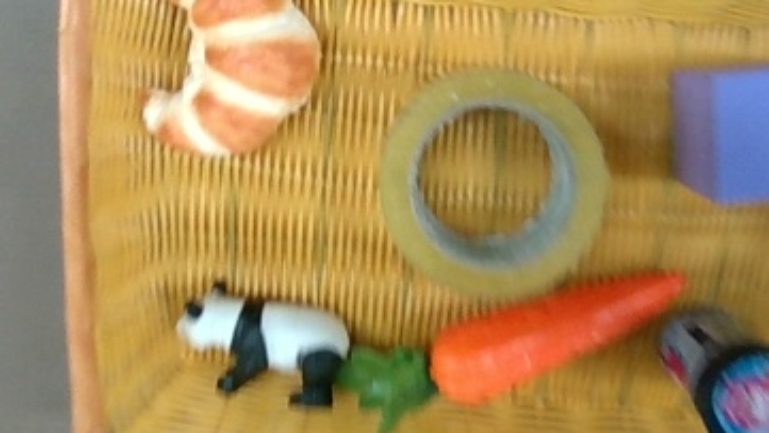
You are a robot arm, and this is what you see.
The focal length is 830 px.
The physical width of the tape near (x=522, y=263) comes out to 112 mm.
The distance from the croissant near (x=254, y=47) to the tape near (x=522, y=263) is 165 mm.
